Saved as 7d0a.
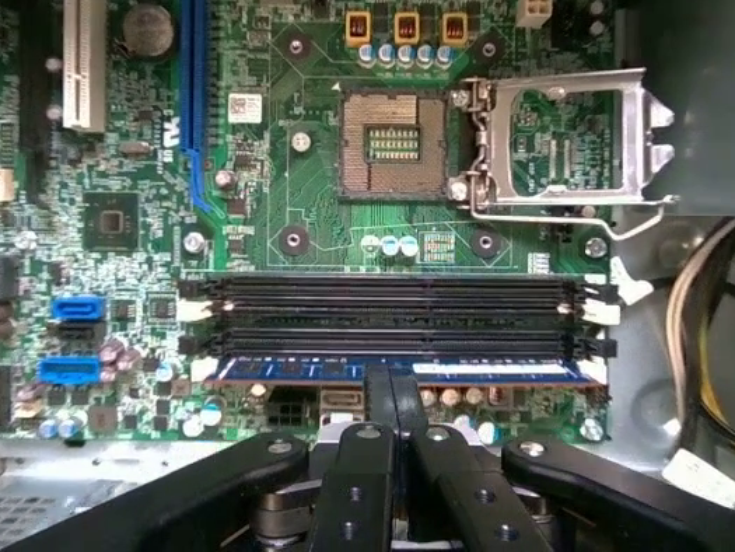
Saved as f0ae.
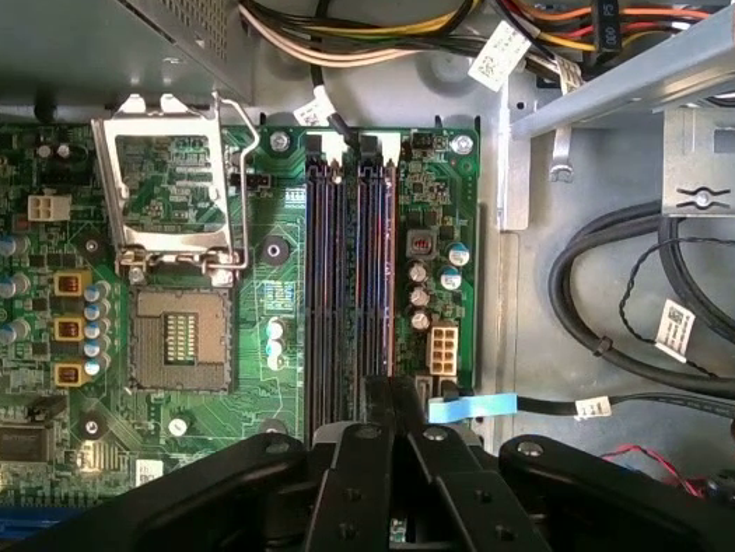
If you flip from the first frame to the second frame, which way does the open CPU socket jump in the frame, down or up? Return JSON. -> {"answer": "down"}
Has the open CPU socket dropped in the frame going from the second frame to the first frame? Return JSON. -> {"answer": "no"}
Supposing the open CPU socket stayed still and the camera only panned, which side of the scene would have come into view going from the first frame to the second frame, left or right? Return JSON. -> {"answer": "right"}
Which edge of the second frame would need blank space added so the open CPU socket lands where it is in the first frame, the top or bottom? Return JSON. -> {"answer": "bottom"}
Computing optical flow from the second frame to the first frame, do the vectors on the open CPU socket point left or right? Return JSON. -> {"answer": "right"}
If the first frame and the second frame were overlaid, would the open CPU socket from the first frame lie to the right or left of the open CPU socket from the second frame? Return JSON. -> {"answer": "right"}
